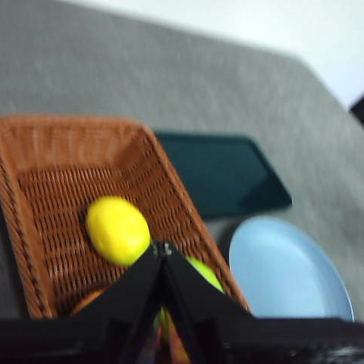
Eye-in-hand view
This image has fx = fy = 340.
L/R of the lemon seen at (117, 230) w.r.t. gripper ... Left
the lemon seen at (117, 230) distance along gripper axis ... 17.8 cm
